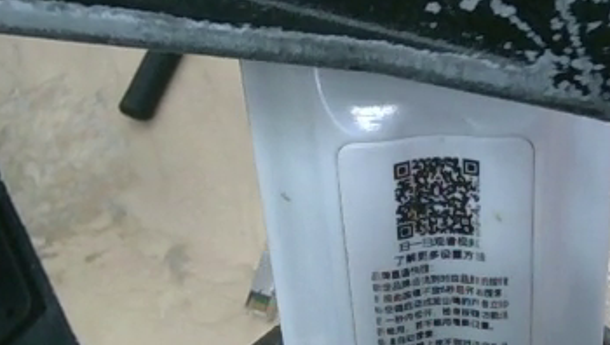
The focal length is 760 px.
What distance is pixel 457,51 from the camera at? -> 7.3 cm
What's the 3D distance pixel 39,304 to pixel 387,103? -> 40.7 cm
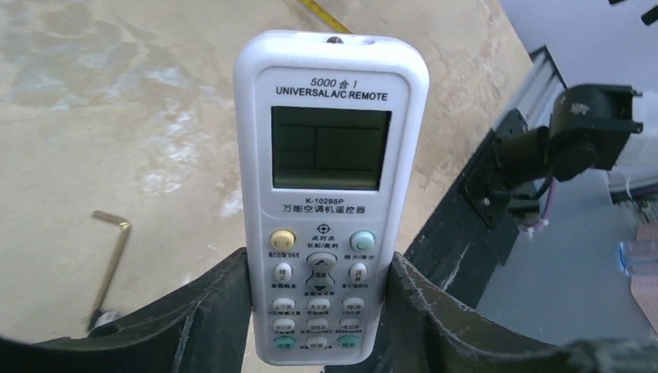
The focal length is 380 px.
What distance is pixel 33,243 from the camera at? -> 21.0 cm
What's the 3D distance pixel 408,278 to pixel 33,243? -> 21.0 cm
